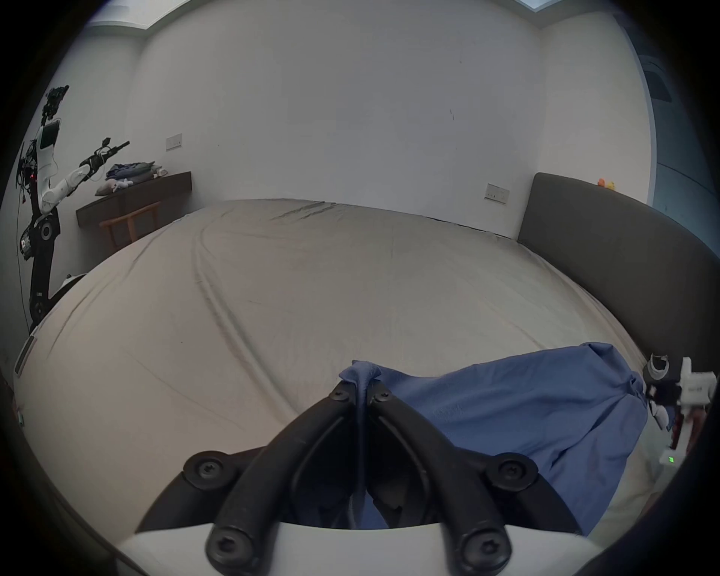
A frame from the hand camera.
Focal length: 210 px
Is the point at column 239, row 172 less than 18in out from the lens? no
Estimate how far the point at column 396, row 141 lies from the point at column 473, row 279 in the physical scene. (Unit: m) about 0.882m
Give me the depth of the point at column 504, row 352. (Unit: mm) about 308mm
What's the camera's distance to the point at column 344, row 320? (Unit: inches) about 13.5in
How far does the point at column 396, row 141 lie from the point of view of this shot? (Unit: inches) about 37.8in
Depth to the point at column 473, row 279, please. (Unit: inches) about 21.1in
